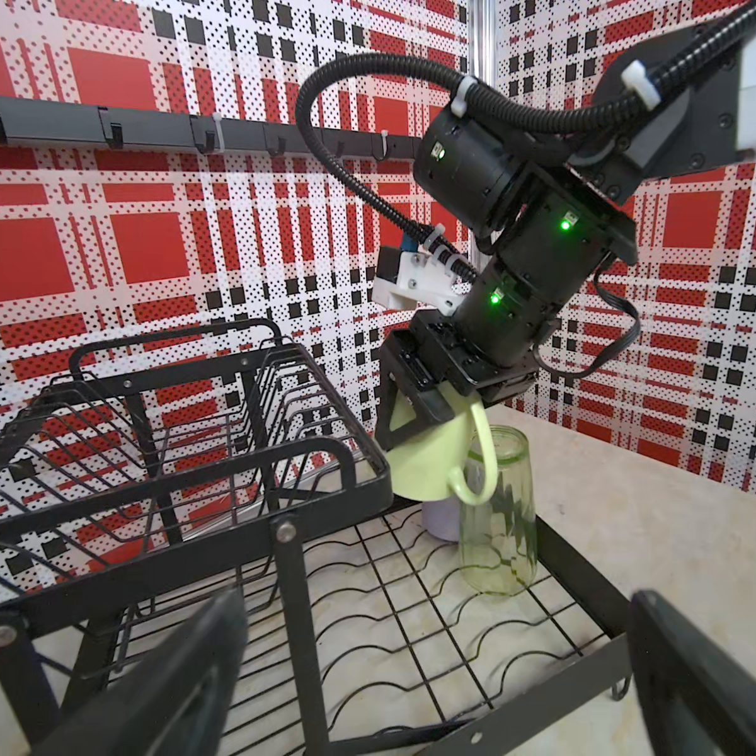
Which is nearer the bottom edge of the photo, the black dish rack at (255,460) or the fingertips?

the fingertips

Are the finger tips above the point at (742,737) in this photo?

yes

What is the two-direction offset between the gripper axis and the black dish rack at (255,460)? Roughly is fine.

left: 7 cm, down: 2 cm

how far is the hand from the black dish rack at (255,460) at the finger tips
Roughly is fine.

11 cm

